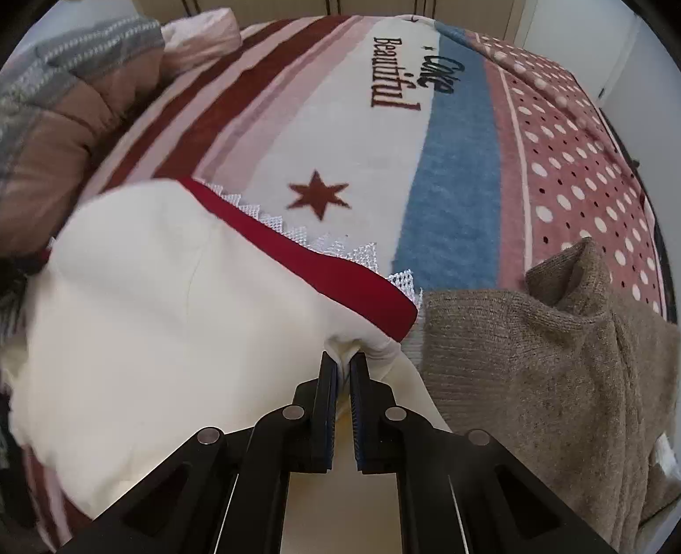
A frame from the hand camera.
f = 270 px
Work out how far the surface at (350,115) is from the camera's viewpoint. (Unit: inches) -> about 10.0 inches
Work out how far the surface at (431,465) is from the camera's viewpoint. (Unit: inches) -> about 2.1 inches
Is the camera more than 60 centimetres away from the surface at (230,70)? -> nope
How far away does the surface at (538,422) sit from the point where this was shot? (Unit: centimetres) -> about 12.2 centimetres
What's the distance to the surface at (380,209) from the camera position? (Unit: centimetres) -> about 20.7 centimetres
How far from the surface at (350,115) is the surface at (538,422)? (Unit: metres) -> about 0.319 metres
